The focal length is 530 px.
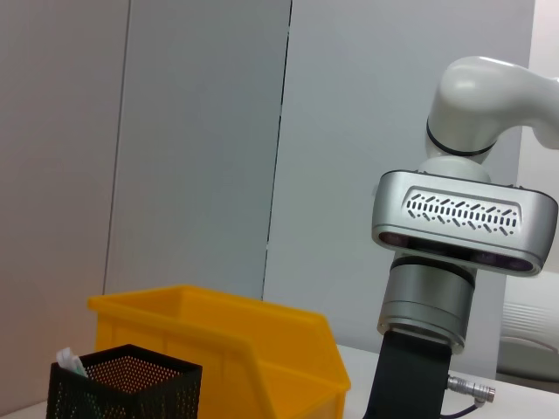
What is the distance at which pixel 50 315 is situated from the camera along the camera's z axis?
1.812ft

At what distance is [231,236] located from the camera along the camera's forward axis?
860mm

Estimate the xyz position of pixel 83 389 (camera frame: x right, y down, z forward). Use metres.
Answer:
(-0.117, 0.110, 0.331)

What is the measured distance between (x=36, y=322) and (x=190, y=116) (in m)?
0.334

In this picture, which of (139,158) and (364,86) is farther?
(364,86)

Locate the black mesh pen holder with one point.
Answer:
(122, 385)

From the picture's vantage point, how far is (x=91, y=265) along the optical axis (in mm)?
594

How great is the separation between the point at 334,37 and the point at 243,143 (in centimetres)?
26.0

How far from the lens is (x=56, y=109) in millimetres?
532

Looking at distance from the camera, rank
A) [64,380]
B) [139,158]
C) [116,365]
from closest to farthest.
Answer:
[64,380] < [116,365] < [139,158]

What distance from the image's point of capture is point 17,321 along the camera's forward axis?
51.7 centimetres

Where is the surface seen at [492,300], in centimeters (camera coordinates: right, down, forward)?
(34.1, 13.8, 83.7)

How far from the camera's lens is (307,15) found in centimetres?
95.6

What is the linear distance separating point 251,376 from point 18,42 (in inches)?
14.26

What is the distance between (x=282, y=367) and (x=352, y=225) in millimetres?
422

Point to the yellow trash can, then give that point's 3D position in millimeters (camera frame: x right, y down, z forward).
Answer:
(217, 350), at (-45, 111, 429)

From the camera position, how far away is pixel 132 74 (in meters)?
0.623

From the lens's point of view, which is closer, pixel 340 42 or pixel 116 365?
pixel 116 365

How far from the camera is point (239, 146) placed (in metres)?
0.857
